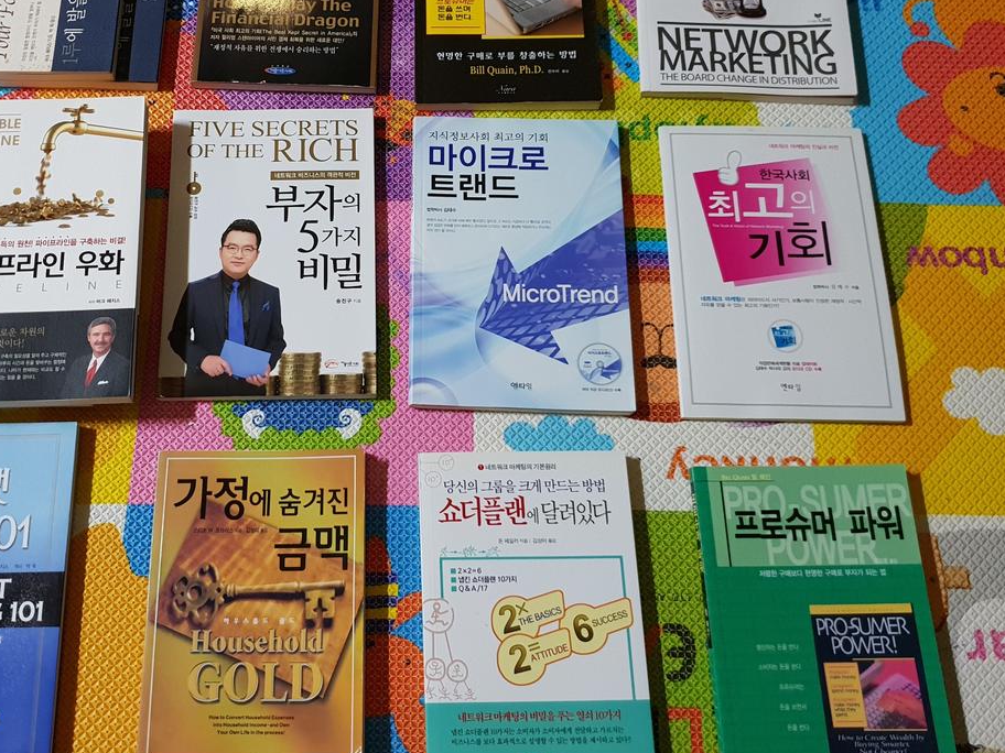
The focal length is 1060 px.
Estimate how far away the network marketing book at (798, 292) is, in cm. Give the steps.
Edge pixels: (783, 127), (781, 420)
Actual span ≈ 21.3 cm
Span in the image = √((783 - 781)² + (420 - 127)²) = 293 px
Depth = focal length · actual span / span in the image = 1060 · 21.3 / 293 = 77.1 cm
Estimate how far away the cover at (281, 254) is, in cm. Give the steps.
Edge pixels: (267, 110), (268, 397)
Actual span ≈ 21.1 cm
Span in the image = √((268 - 267)² + (397 - 110)²) = 287 px
Depth = focal length · actual span / span in the image = 1060 · 21.1 / 287 = 77.9 cm
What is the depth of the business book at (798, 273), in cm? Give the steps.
Edge pixels: (781, 128), (781, 421)
Actual span ≈ 21.2 cm
Span in the image = 421 - 128 = 293 px
Depth = focal length · actual span / span in the image = 1060 · 21.2 / 293 = 76.7 cm
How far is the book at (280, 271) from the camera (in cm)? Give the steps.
Edge pixels: (268, 110), (268, 396)
Actual span ≈ 21.0 cm
Span in the image = 396 - 110 = 286 px
Depth = focal length · actual span / span in the image = 1060 · 21.0 / 286 = 77.8 cm
